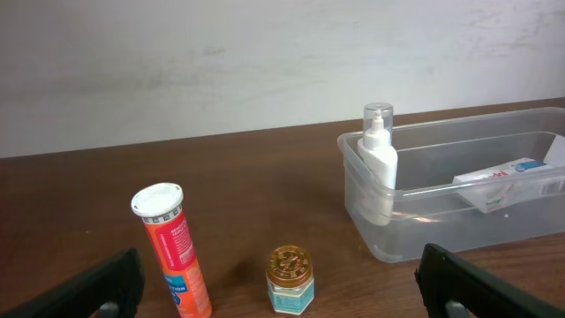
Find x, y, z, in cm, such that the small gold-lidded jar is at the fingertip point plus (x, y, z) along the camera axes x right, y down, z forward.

(0.6, 5.8, 14.5)

